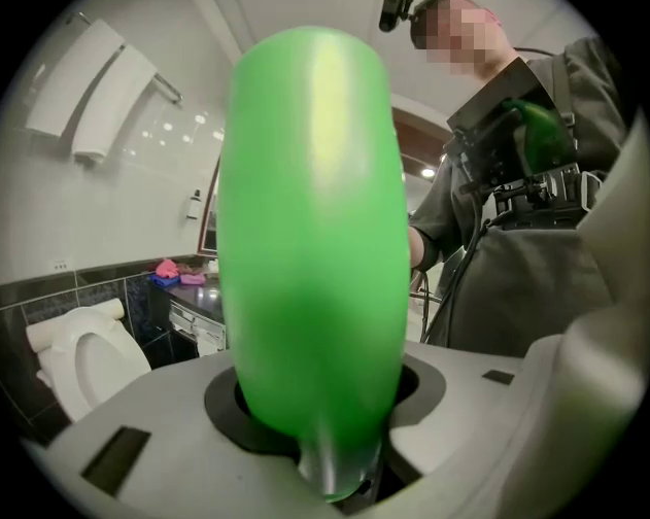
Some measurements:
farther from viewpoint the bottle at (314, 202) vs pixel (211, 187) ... pixel (211, 187)
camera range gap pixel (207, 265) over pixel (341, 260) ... 31.8 inches
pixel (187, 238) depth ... 28.7 inches
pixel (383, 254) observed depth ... 1.8 inches
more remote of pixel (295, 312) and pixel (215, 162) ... pixel (215, 162)
